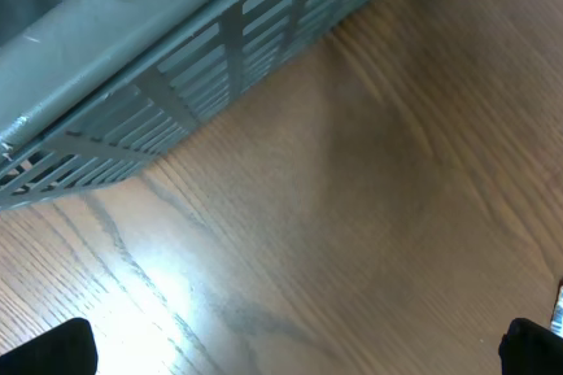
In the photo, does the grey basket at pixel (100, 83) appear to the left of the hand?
Yes

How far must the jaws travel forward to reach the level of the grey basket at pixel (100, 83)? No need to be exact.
About 5 centimeters

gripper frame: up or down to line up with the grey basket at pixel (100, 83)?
Up

